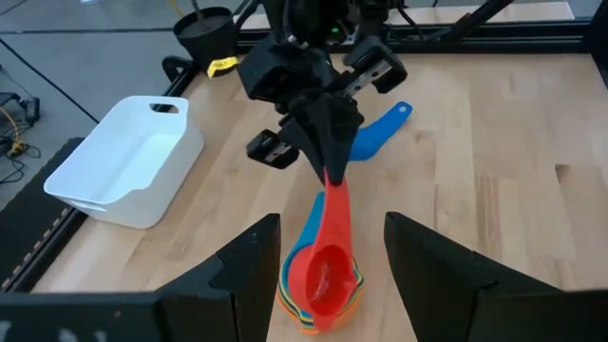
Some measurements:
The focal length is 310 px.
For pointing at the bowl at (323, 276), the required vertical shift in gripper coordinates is down.
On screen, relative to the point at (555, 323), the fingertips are higher.
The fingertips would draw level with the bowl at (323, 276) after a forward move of 14 cm.
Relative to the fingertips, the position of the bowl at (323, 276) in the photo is lower.
